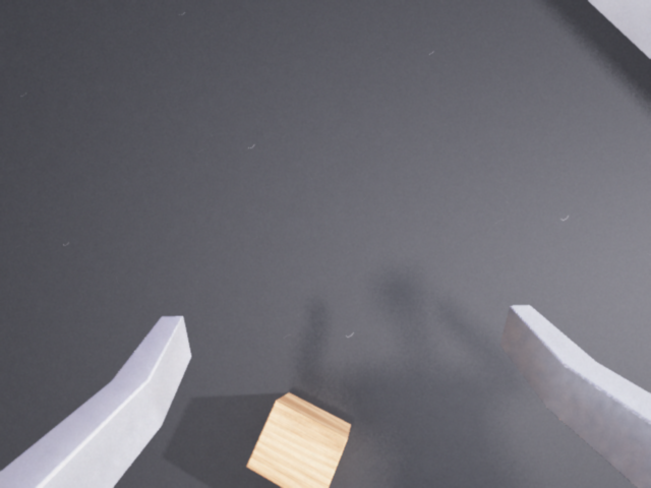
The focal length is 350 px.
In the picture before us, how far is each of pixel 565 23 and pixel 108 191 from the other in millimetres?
460

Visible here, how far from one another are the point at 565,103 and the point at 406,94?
136mm

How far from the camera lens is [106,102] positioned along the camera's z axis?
1.216ft

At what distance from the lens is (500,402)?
25.2 centimetres

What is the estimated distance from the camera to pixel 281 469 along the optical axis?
21.9cm

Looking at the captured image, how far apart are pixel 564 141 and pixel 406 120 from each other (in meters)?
0.133

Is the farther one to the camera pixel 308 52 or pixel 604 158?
pixel 308 52

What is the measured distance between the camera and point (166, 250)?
316 millimetres

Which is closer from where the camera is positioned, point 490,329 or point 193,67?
point 490,329

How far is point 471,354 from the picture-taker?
26.3 centimetres

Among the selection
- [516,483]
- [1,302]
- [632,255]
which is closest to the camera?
[516,483]

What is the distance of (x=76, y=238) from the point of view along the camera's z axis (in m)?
0.330

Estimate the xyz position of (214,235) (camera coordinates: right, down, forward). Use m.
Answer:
(-0.099, -0.008, 0.314)

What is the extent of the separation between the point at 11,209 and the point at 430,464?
0.437 metres

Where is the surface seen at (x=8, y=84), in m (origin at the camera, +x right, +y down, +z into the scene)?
(-0.353, -0.177, 0.394)

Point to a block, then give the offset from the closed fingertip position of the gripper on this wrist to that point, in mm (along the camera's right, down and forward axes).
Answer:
(299, 444), offset (-23, 102, 125)

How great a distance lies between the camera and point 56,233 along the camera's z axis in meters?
0.334

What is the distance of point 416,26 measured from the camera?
1.147 feet
